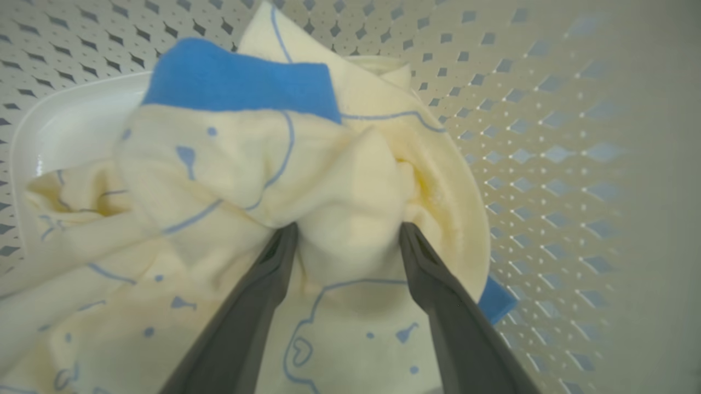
Compute the depth of the spot at (492, 93) in camera coordinates.
=> 7 in
what is distance of the spot at (535, 51) to the camera
=> 8 in
which one closer to camera, the spot at (527, 48) or the spot at (547, 329)?
=> The spot at (527, 48)
How long would a straight line from the spot at (574, 266) to the spot at (527, 48) be?
=> 8 in
What depth would a depth sensor at the camera report for the spot at (574, 266)?
=> 9 in
Distance of the spot at (562, 212) from the lens?
=> 9 in
